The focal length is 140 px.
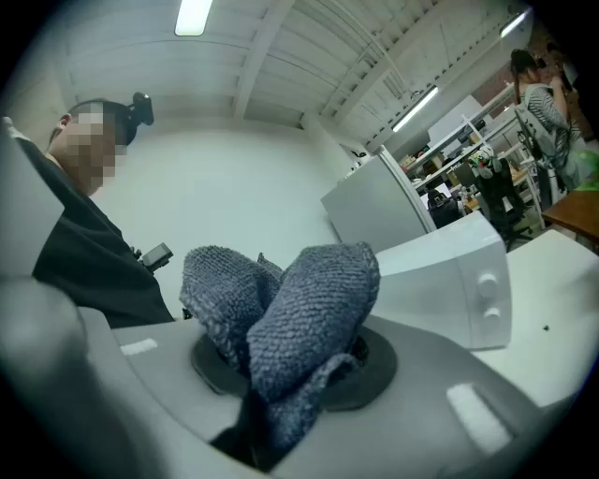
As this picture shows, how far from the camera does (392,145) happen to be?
9.374 feet

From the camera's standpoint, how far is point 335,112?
6.021ft

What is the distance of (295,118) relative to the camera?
5.427ft

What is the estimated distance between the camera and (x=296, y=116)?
1.64 meters

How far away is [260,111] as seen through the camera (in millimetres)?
1348

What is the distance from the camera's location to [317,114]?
1.75 m

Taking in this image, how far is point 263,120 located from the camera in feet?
4.82
